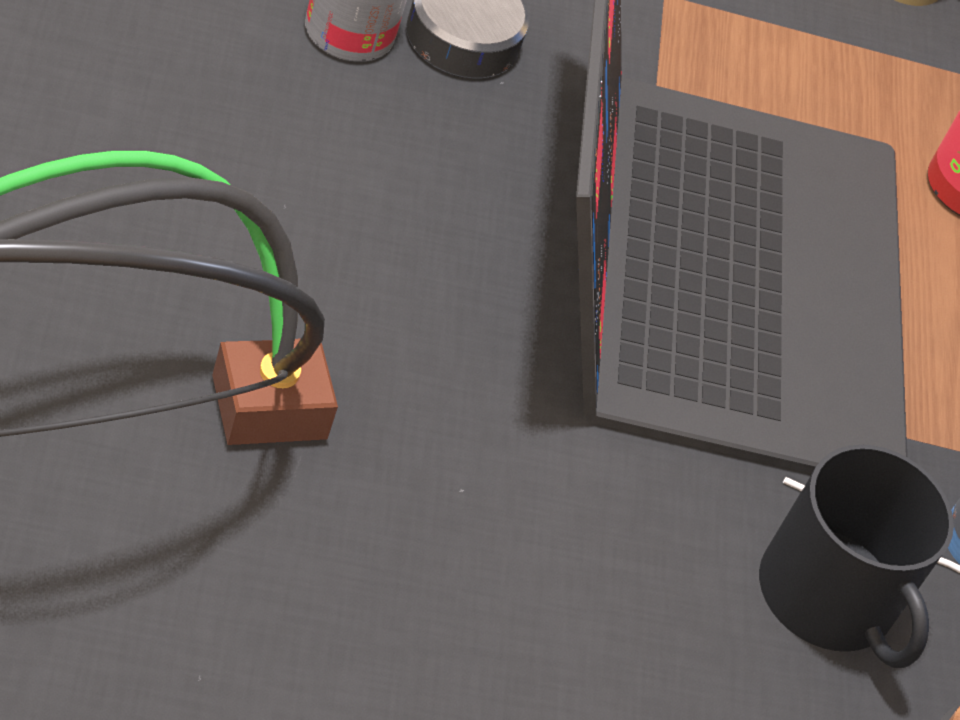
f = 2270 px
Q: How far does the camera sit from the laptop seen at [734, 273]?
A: 1.56m
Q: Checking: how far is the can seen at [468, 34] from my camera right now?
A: 1.61m
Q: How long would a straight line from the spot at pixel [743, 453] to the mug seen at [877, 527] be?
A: 0.10m
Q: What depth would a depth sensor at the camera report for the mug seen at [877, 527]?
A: 1.43m
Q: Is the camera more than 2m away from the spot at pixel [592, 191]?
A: no
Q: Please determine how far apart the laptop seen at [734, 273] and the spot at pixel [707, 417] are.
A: 0.13m
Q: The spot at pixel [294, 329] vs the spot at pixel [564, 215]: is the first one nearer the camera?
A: yes
